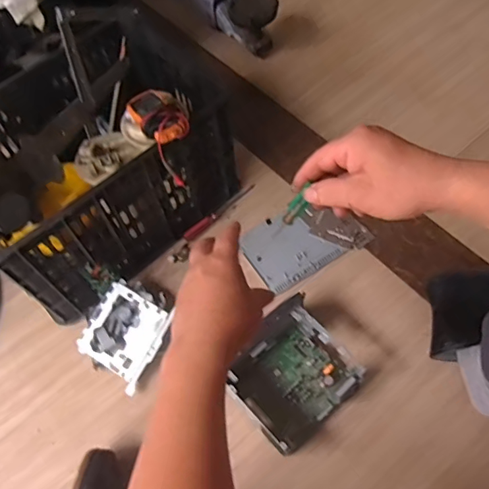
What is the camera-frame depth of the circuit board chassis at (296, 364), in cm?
80.1
